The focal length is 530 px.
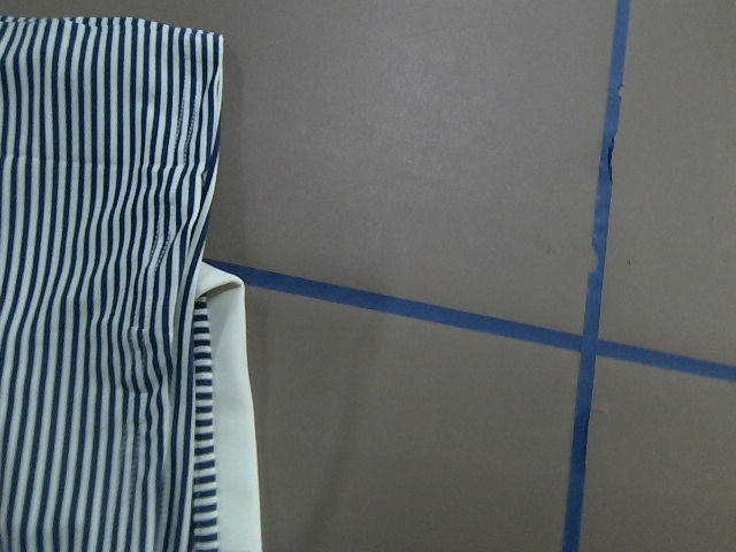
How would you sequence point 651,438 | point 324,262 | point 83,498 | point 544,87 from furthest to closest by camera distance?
point 544,87, point 651,438, point 324,262, point 83,498

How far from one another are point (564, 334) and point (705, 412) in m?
0.105

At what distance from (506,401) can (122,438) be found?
201 mm

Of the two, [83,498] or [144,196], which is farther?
[144,196]

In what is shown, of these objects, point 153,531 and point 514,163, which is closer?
point 153,531

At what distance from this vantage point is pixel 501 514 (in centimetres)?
29.2

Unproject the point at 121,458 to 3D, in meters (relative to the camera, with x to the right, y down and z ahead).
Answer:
(-0.114, 0.085, 0.244)

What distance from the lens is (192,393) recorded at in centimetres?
25.6

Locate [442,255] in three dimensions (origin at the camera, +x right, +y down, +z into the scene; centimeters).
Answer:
(4.2, -1.1, 31.0)

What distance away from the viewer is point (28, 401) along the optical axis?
0.240 m

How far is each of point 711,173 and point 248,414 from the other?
336 mm

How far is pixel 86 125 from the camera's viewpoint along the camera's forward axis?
26.9 centimetres

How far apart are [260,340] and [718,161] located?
326 millimetres

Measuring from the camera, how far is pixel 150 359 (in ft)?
0.827

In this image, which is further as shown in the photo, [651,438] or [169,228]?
[651,438]

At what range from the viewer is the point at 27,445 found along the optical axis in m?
0.236

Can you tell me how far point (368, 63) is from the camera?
1.057 ft

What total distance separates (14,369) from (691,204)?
40.1 centimetres

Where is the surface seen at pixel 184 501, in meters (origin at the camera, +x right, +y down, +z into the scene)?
(-0.087, 0.107, 0.249)

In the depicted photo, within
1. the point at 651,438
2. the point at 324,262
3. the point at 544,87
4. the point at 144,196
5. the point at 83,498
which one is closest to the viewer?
the point at 83,498

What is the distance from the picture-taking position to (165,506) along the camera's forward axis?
0.245 m

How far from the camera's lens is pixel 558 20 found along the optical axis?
13.99 inches

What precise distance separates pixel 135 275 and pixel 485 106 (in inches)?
8.95
